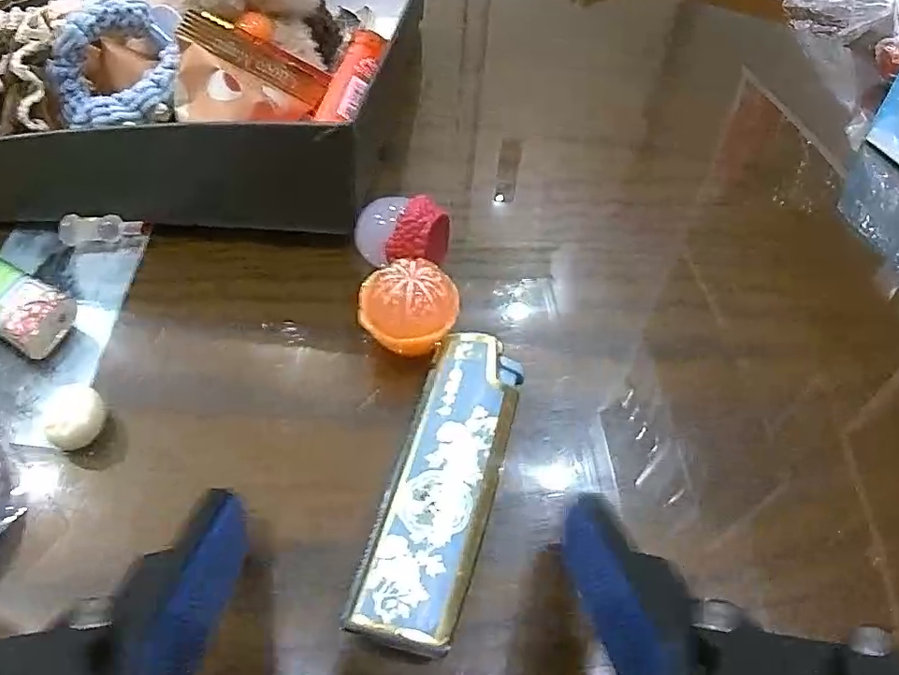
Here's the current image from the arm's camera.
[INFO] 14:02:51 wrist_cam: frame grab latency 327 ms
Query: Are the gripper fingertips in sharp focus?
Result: no, they're blurry
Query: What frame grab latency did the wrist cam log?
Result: 327 ms
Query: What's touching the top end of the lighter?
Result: the small mandarin-like piece
Query: how wide the blue lighter located at (438, 495) is (cm)? Answer in JSON.
Result: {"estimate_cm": 2.2}
Query: distance camera the blue lighter located at (438, 495)
Answer in cm. Answer in JSON.
Result: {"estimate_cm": 11.9}
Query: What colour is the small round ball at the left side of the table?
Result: The ball is cream or off-white.
